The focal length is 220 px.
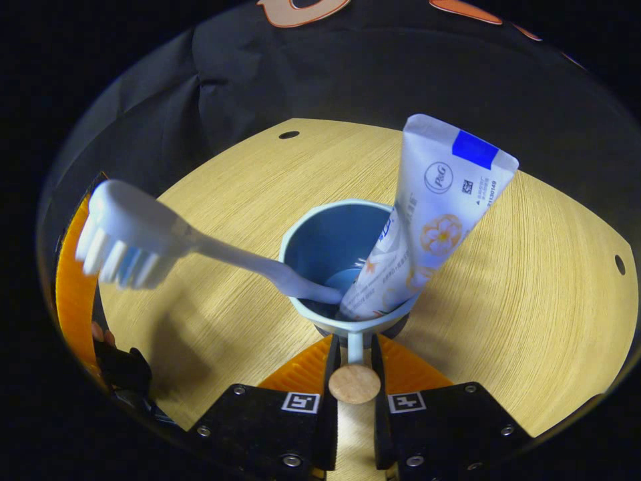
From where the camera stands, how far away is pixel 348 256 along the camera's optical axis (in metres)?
0.180

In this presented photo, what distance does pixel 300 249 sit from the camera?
0.149 meters

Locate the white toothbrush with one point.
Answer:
(191,244)

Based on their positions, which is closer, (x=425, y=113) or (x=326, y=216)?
(x=326, y=216)

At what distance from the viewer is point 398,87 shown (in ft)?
1.020

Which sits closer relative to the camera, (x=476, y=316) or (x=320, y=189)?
(x=476, y=316)

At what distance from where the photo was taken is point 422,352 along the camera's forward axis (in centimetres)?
14.9

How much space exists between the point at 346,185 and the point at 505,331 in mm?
304

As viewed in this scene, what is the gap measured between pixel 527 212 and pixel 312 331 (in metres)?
0.379

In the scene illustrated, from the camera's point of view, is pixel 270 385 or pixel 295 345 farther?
pixel 295 345

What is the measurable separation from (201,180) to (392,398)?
0.510m

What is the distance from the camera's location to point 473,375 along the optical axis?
11.9 cm

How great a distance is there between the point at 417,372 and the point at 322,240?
12.0 cm

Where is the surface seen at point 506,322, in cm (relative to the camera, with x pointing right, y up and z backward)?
(19.0, -9.8, -14.4)

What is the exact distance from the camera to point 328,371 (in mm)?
85

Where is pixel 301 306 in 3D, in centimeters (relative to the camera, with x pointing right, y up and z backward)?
(-1.1, -4.0, -11.0)

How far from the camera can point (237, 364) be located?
0.550ft

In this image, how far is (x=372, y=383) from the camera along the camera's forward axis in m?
0.068
